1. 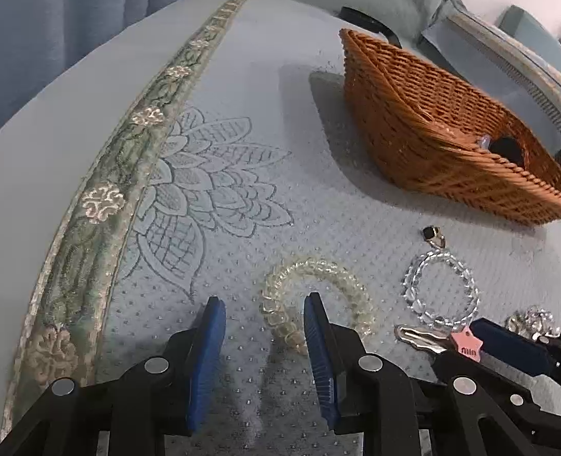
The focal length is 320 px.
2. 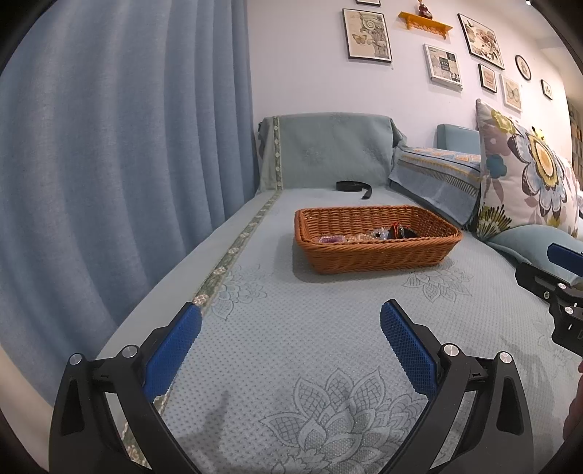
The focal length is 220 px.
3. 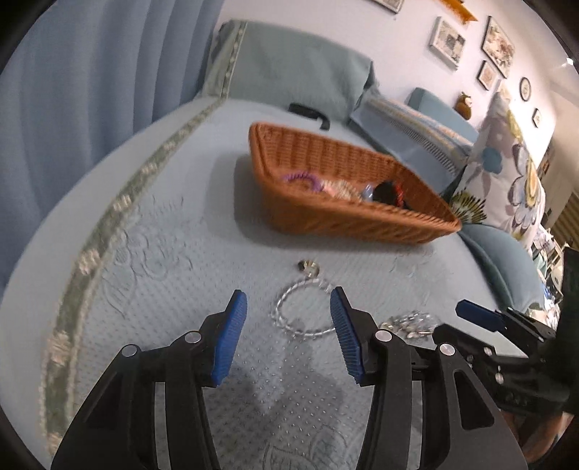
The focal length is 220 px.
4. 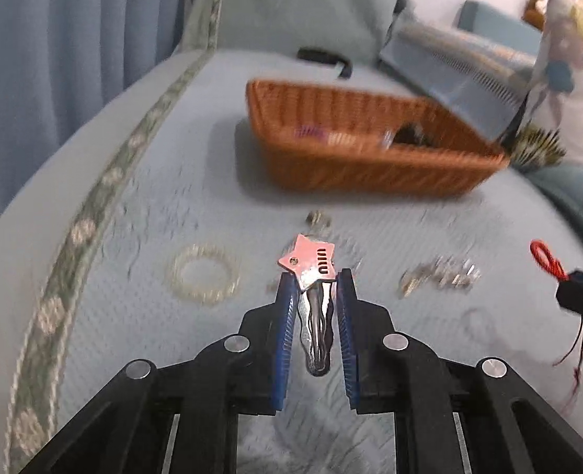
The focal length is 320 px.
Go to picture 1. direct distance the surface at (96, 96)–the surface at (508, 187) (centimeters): 34
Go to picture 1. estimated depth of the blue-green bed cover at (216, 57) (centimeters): 29
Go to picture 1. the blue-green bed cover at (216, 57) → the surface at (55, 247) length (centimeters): 26
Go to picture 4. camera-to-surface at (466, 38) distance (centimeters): 69
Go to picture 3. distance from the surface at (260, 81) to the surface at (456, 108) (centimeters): 143
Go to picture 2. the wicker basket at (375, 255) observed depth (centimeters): 32
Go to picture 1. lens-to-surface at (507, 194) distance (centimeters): 21
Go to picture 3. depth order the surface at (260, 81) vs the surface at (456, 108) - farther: surface at (456, 108)
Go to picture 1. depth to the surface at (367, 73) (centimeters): 19
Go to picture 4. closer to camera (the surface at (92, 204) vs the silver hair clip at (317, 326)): silver hair clip at (317, 326)
